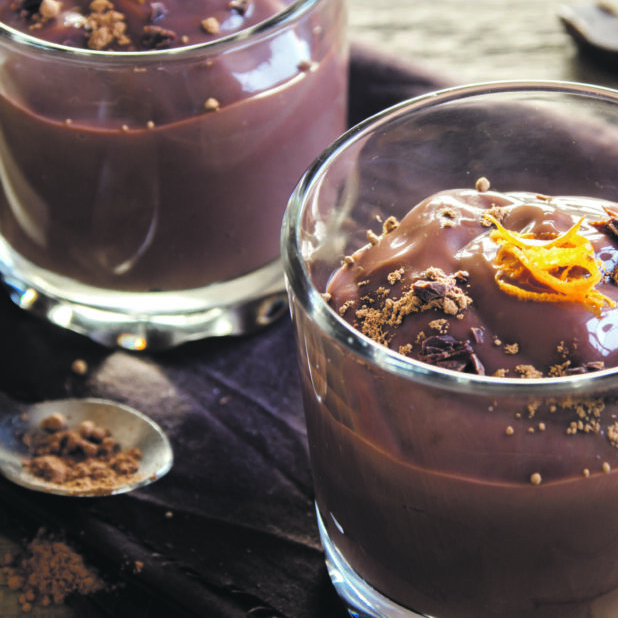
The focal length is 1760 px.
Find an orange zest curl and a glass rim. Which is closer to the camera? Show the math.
Orange zest curl: at (549, 268), depth ≈ 27.5 cm
Glass rim: at (507, 384), depth ≈ 25.0 cm
Depths: 25.0 < 27.5
Closer to the camera: glass rim
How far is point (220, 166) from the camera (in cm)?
34.1
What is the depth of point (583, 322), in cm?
27.1
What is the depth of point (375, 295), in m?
0.285
